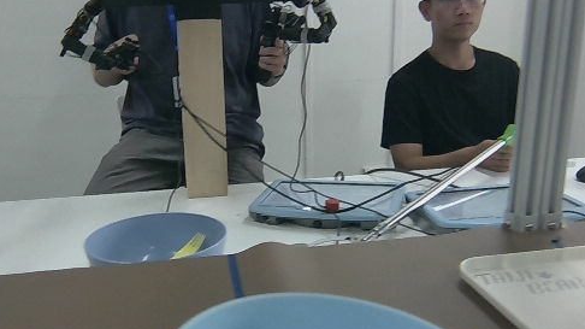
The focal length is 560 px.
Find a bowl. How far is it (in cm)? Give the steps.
Position in the image: (154, 236)
Edge pixels: (84, 244), (225, 230)
Span in pixels = √((225 - 84)² + (244 - 230)²) = 142 px
Actual span ≈ 19.6 cm
Distance from the camera = focal length · actual span / span in pixels = 560 · 19.6 / 142 = 77.3 cm
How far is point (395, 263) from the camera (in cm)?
65.0
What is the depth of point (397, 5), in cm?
255.8
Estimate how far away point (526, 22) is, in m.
0.678
